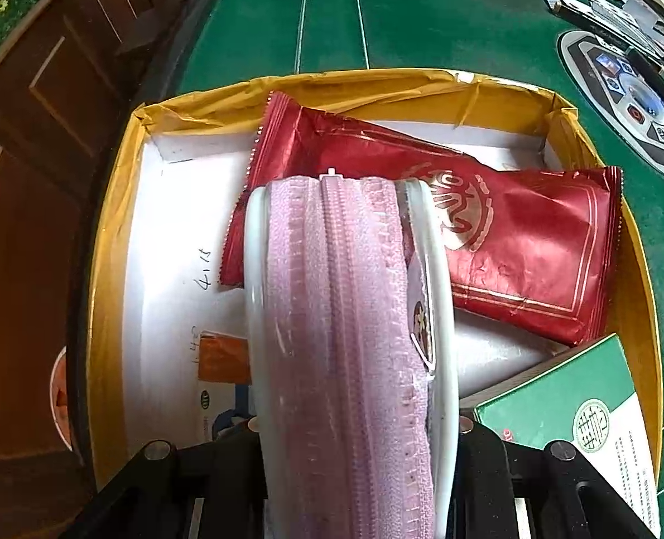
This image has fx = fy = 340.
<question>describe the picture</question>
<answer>A gripper's black jaws hold a pink zippered case with pale edges over an open, tape-edged box containing a red foil packet and a green and white box, on a green surface.</answer>
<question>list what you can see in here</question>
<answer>A pink zippered pouch, a shiny red packet, a green and white box, an open box edged with yellow-brown tape, black gripper jaws, a green tabletop and brown wood panelling.</answer>
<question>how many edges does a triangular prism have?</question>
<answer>Nine edges</answer>
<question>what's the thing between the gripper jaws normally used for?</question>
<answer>It's a zip-up pouch or case, normally used to store and carry small items.</answer>
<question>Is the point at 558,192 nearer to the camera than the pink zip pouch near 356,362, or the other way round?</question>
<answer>The pink zip pouch near 356,362</answer>
